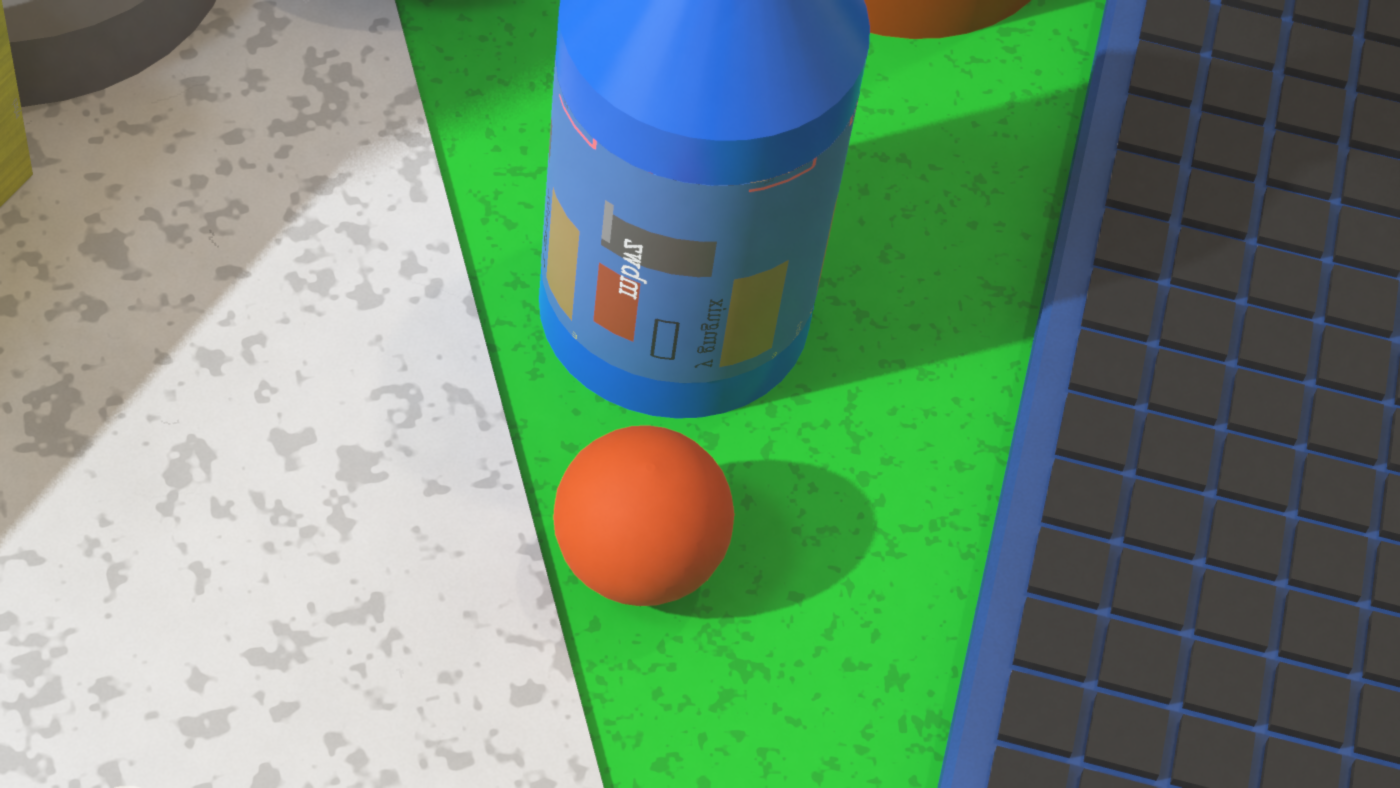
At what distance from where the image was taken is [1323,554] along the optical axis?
61.7 centimetres

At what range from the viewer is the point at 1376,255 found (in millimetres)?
667

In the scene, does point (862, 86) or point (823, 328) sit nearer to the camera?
point (823, 328)

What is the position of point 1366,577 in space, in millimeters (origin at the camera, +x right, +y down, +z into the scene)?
(151, 42, 618)

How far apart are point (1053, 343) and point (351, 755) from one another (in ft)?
0.631

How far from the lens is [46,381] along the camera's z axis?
630 millimetres

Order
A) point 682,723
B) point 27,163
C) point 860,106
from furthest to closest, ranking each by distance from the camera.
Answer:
point 860,106 → point 27,163 → point 682,723

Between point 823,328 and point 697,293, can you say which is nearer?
point 697,293

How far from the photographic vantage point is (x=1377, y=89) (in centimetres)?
69.8

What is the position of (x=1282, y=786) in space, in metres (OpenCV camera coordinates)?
(0.124, 0.084, 0.583)

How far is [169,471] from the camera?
24.38 inches

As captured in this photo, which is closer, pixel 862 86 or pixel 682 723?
pixel 682 723

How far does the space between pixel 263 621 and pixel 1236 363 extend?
0.236 meters

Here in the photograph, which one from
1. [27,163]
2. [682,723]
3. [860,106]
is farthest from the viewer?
[860,106]

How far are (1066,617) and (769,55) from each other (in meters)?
0.144

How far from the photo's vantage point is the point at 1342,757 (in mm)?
592

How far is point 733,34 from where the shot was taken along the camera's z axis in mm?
549

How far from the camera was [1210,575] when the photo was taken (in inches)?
24.06

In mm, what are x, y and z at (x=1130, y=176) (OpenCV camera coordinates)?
(106, -54, 674)

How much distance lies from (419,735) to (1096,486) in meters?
0.163

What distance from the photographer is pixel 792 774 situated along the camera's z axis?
1.946 ft

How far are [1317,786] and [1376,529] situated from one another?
0.234 ft

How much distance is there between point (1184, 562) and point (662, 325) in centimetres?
12.9
